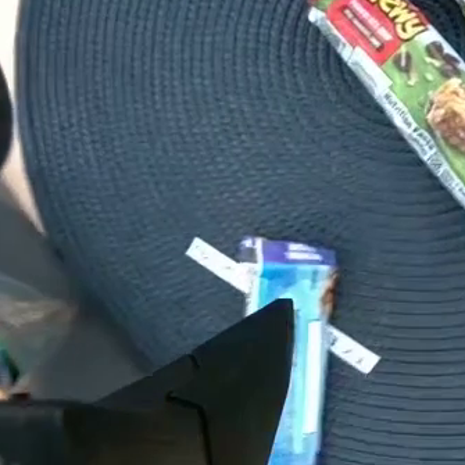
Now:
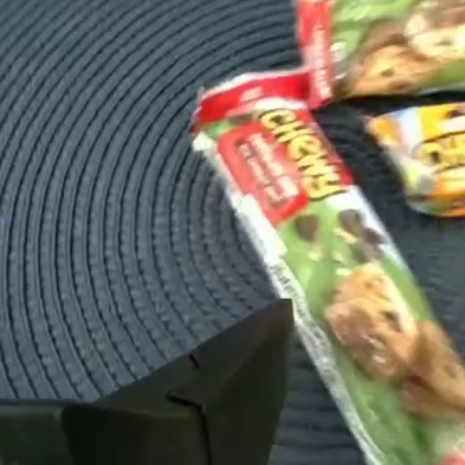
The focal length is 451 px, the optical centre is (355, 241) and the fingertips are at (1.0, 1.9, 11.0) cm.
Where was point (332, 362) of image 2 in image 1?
[436, 151]
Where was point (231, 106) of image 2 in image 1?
out of view
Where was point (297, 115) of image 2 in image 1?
out of view
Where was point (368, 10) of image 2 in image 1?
out of view
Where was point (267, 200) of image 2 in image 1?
[371, 48]
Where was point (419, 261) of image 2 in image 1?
out of view
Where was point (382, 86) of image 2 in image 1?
out of view
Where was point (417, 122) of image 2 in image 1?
out of view
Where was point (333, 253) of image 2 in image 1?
[426, 75]
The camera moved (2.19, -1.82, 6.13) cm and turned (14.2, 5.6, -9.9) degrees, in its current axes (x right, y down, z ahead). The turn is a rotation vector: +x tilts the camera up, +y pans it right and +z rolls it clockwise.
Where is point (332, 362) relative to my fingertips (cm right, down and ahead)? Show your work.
Match in image 1: (436, 151)
Lens distortion: small
With the camera's turn undone = (436, 151) rotated by (-14.2, -5.6, 9.9) degrees = (395, 275)
Disparity in y = 275 − 362 = -87 px
Pixels from centre = 275 − 241 = 34 px
Depth = (focal length × move down − pixels from centre × move ahead) ÷ disparity = (451 × (-1.82) − 34 × 6.13) ÷ (-87) = (-820.82 − 208.42) ÷ (-87) = -1029.24 ÷ (-87) = 11.8 cm
Right of the camera = (x − centre x) × depth ÷ focal length = (332 − 355) × 11.8 ÷ 451 = -0.6 cm
Down from the camera = (y − centre y) × depth ÷ focal length = (362 − 241) × 11.8 ÷ 451 = 3.2 cm
From the fingertips = (right, down, depth) − fingertips = (-0.6, 3.2, 11.8) − (1.0, 1.9, 11.0) = (-1.6, 1.3, 0.8) cm
Would closing now pinch that exact spot? maybe
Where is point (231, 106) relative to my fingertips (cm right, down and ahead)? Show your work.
Match in image 1: out of view, so can't triangulate
Depth ≈ 13.1 cm
Right of the camera = (x − centre x) × depth ÷ focal length = (231 − 355) × 13.1 ÷ 451 = -3.6 cm
Down from the camera = (y − centre y) × depth ÷ focal length = (106 − 241) × 13.1 ÷ 451 = -3.9 cm
From the fingertips = (right, down, depth) − fingertips = (-3.6, -3.9, 13.1) − (1.0, 1.9, 11.0) = (-4.6, -5.8, 2.1) cm
Would closing now pinch that exact spot? no
